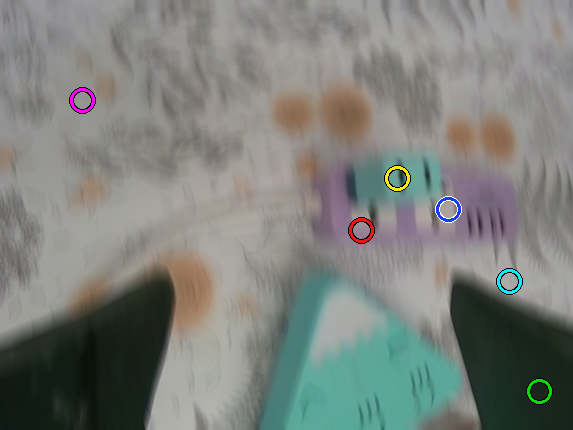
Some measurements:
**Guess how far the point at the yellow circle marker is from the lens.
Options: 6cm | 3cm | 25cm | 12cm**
25cm

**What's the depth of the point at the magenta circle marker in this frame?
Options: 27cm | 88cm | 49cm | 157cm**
27cm

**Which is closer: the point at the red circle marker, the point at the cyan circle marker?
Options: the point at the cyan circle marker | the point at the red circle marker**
the point at the red circle marker

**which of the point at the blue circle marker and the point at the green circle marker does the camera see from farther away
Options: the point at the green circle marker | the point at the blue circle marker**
the point at the blue circle marker

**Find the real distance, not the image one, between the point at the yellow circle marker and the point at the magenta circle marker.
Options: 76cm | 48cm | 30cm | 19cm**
19cm

